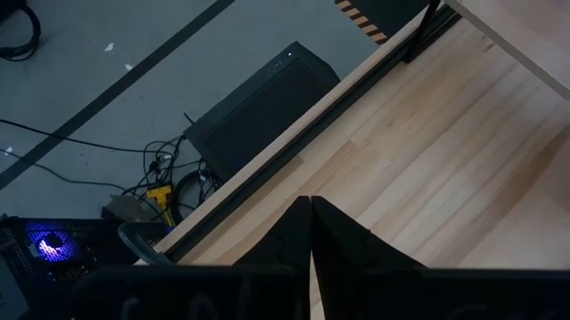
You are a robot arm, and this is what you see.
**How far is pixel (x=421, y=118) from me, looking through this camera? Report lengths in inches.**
18.0 inches.

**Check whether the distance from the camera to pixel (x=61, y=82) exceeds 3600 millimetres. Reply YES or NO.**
NO.

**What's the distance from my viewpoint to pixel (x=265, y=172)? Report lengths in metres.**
0.447 metres.

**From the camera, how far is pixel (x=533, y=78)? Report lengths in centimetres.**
46.0 centimetres.

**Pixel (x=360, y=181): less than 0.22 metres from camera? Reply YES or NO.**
NO.

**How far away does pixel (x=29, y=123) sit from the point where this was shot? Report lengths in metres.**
1.466 metres.

